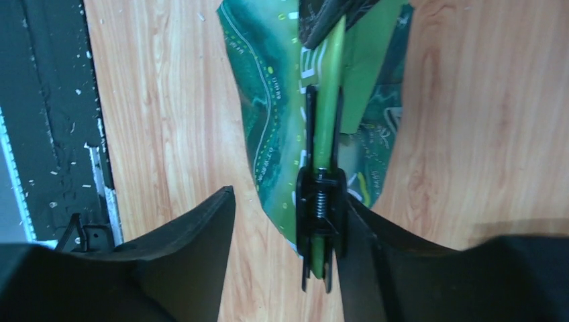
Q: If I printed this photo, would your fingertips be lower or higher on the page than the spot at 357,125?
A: lower
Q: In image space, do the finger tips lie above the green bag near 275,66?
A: no
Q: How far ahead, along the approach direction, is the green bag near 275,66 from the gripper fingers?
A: 8.1 centimeters
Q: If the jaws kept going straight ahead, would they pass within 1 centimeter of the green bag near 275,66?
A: no
